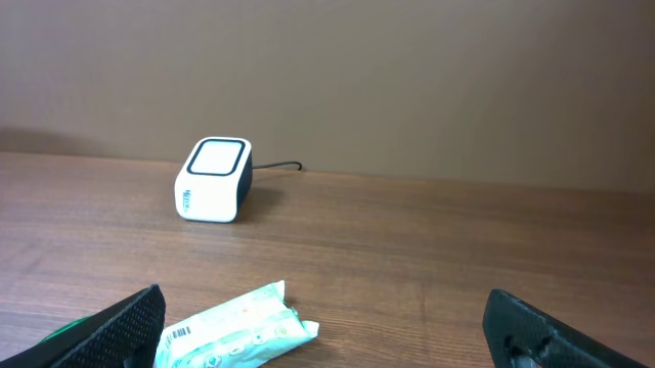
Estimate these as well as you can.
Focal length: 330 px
- By the rule that equal-sized things look smaller with distance, which of two equal-sized objects at these positions would seem smallest, the wipes packet at <249, 330> or the white barcode scanner?
[A] the white barcode scanner
[B] the wipes packet
- [A]
- To push the white barcode scanner off the farther of the photo's left and right edges, which side of it do I poke, right or left?
[A] right
[B] left
- [B]
- Rotating the image by a full turn, which half holds the white barcode scanner, right or left?
[A] left
[B] right
- [A]
- If the camera may only move in a straight line, which of the wipes packet at <249, 330> or the white barcode scanner is the longer trip to bump?
[A] the white barcode scanner
[B] the wipes packet
- [A]
